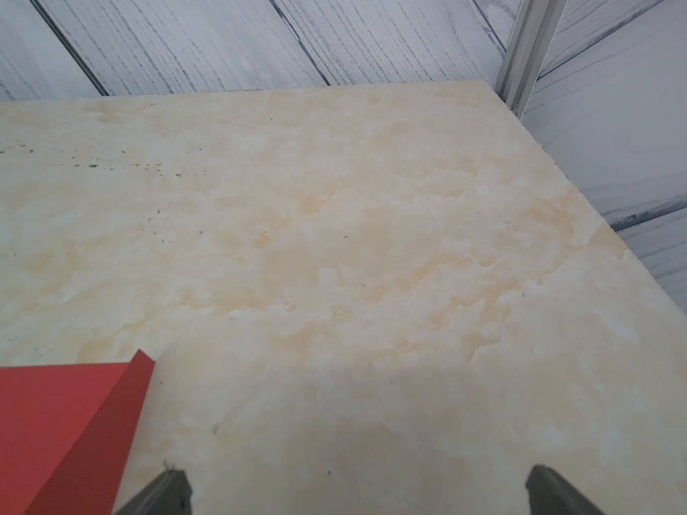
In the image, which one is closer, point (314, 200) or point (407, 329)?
point (407, 329)

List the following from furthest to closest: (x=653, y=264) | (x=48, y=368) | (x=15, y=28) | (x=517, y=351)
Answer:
(x=15, y=28)
(x=653, y=264)
(x=517, y=351)
(x=48, y=368)

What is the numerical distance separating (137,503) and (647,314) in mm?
274

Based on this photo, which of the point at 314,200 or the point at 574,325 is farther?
the point at 314,200

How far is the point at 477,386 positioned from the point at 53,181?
1.048ft

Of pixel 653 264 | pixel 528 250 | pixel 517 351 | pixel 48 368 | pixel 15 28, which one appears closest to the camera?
pixel 48 368

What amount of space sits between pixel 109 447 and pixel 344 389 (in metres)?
0.10

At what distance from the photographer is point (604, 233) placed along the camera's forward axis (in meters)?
0.26

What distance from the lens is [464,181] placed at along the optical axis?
0.29 m

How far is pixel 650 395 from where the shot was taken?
177mm

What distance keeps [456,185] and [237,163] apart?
0.18 m

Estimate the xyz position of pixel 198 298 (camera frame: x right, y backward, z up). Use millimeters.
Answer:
(-84, -210, -23)

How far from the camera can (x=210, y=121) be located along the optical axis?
13.07 inches

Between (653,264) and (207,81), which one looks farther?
(207,81)

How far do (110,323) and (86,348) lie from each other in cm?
1.5

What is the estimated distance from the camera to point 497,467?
15.4cm

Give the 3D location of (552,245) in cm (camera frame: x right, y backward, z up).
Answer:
(15.0, -24.6, 0.7)

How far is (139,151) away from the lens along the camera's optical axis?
0.30m

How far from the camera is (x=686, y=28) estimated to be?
25.2 cm

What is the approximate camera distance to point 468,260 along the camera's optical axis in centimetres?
23.3

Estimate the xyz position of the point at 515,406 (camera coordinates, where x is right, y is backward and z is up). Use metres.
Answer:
(0.088, -0.172, -0.071)

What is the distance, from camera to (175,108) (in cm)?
34.4

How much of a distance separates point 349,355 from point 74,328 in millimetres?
149
